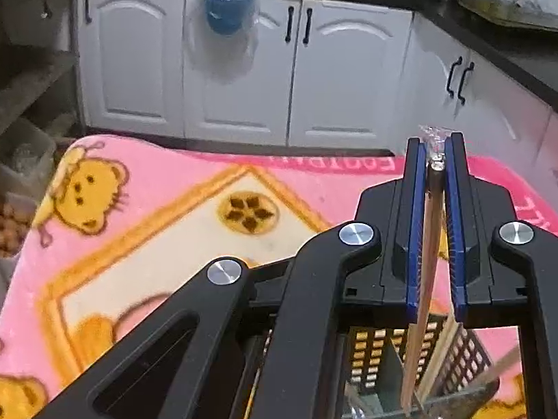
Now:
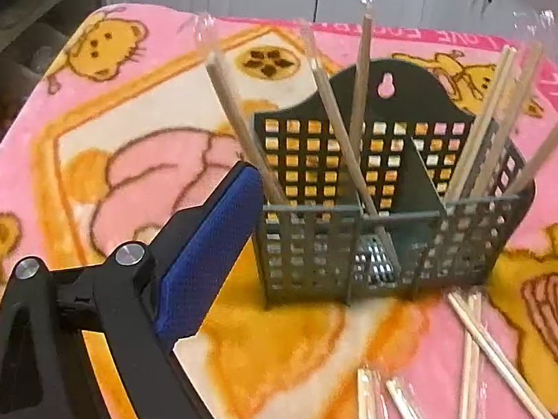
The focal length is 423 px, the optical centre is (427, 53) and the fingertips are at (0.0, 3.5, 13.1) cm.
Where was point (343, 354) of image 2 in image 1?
out of view
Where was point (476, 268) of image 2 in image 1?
out of view
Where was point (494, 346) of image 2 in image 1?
out of view
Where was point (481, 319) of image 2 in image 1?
out of view
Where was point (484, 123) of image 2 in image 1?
[453, 328]
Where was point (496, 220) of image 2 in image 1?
[466, 402]
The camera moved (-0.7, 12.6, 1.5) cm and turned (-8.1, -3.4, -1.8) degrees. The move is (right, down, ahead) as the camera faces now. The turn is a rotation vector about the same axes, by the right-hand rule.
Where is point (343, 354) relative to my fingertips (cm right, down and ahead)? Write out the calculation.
In image 1: out of view, so can't triangulate
Estimated depth ≈ 22.5 cm
Right of the camera ≈ -5.6 cm
Down from the camera ≈ 20.1 cm
From the fingertips = (right, down, depth) - fingertips = (-5.6, 20.1, 22.5) - (0.0, 3.5, 13.1) = (-5.6, 16.6, 9.4) cm
Between the fingers? no
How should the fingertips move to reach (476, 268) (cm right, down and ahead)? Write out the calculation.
In image 1: out of view, so can't triangulate
Estimated depth ≈ 29.2 cm
Right of the camera ≈ 3.7 cm
Down from the camera ≈ 16.4 cm
From the fingertips = (right, down, depth) - fingertips = (3.7, 16.4, 29.2) - (0.0, 3.5, 13.1) = (3.7, 12.9, 16.1) cm
Between the fingers? no
